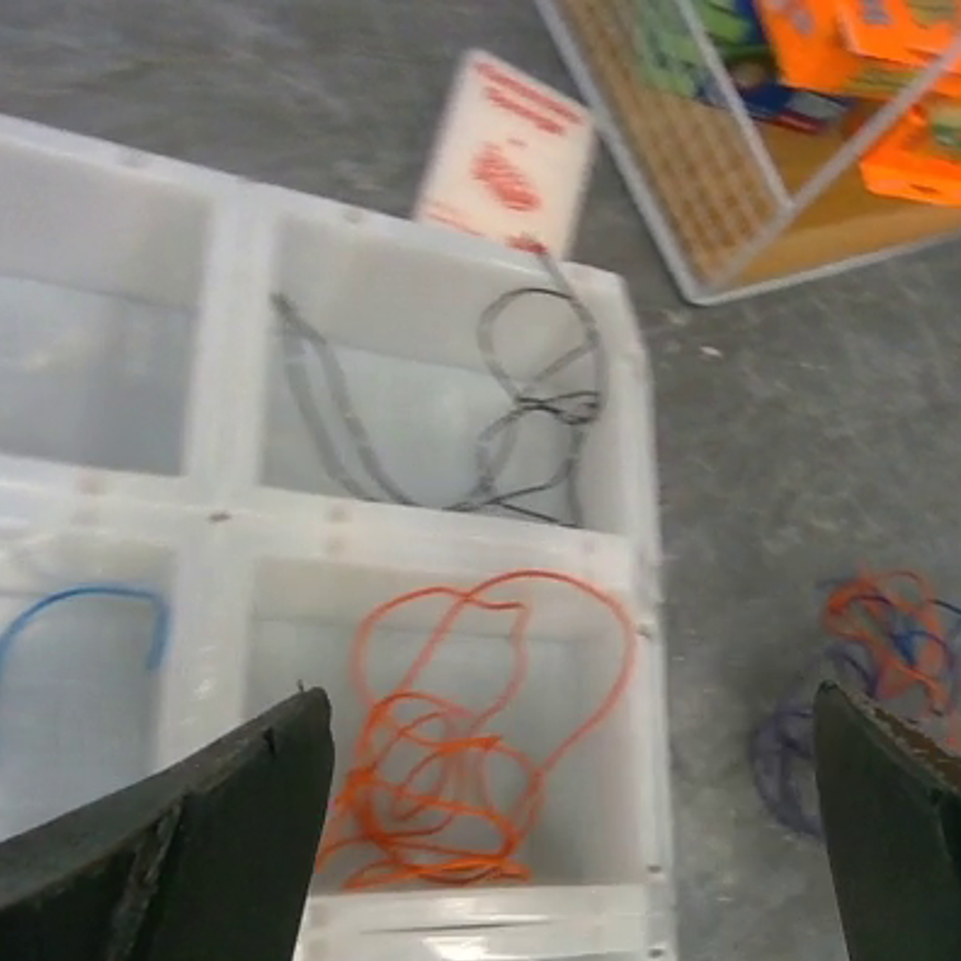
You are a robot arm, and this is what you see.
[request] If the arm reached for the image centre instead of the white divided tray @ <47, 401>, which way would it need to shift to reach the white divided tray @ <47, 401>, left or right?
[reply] Left.
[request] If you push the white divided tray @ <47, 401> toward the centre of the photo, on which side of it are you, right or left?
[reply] Left.
